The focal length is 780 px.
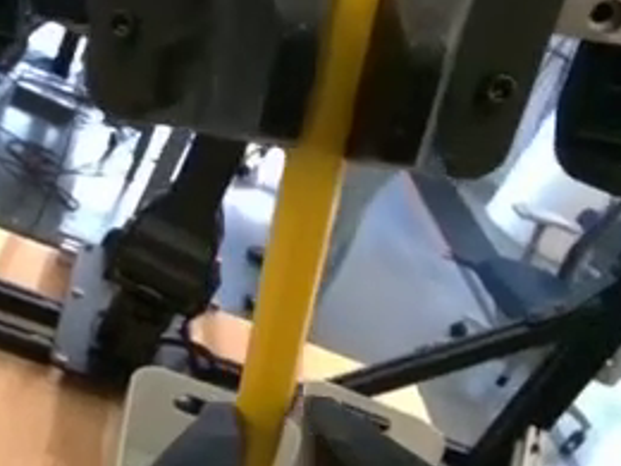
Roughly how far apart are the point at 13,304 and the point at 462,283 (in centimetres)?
333.2

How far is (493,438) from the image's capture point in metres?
0.740

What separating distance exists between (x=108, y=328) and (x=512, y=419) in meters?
0.377

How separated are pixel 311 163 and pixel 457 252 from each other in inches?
147.90

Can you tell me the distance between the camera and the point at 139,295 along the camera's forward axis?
0.637 m

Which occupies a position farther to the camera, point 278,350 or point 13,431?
point 13,431

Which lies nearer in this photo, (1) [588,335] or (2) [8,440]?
(2) [8,440]

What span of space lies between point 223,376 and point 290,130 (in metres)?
0.617

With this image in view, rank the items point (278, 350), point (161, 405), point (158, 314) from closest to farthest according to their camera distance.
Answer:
point (278, 350) → point (161, 405) → point (158, 314)

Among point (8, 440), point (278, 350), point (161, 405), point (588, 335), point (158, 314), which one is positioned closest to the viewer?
point (278, 350)

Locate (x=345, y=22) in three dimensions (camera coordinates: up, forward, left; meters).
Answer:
(0.023, 0.088, -0.003)

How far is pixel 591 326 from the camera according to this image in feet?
2.255

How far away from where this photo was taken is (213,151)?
607 millimetres

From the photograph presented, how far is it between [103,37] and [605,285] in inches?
24.75

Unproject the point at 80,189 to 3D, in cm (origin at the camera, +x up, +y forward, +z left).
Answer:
(14.7, 256.4, 78.4)

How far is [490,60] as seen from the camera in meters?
0.113

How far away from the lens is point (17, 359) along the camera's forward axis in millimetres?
619

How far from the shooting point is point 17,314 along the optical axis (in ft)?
2.147

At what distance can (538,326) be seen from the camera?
2.259 ft

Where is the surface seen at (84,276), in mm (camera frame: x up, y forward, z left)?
(-41, 732, 221)

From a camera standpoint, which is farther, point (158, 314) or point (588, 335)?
point (588, 335)

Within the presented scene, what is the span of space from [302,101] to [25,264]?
71.1cm

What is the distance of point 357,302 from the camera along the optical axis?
3158 mm
